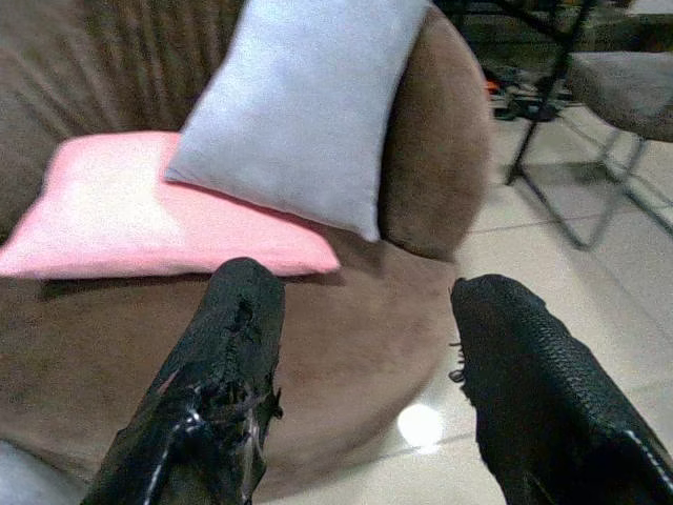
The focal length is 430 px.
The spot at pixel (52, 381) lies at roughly 0.492 m from the camera.
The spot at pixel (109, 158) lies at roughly 0.579 m from the camera.
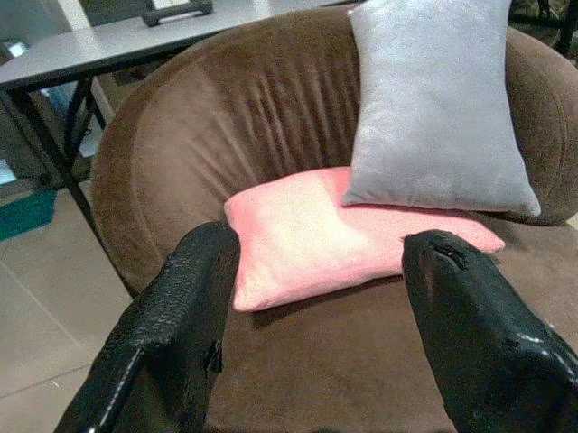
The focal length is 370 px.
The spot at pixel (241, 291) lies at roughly 0.517 m from the camera.
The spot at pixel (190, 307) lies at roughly 0.064 m from the camera.
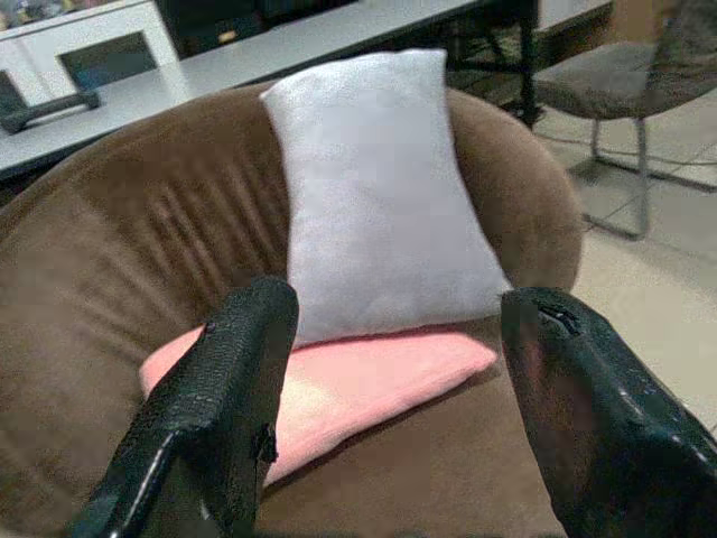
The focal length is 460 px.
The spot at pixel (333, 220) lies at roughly 0.535 m from the camera.
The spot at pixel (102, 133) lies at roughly 0.772 m from the camera.
